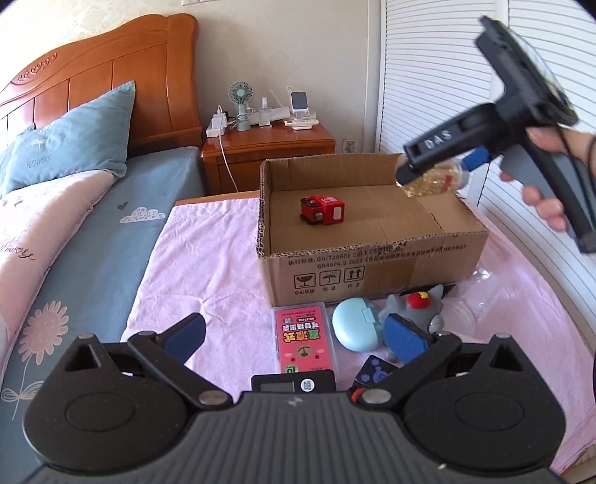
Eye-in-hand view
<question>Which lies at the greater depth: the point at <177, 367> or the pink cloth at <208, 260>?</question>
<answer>pink cloth at <208, 260></answer>
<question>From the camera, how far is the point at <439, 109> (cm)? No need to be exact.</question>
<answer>76</answer>
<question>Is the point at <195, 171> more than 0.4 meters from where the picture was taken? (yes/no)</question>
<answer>yes</answer>
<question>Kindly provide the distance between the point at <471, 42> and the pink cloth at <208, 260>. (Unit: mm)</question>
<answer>859</answer>
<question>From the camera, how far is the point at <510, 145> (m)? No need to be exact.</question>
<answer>0.18</answer>
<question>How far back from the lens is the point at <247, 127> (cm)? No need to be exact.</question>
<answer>104</answer>
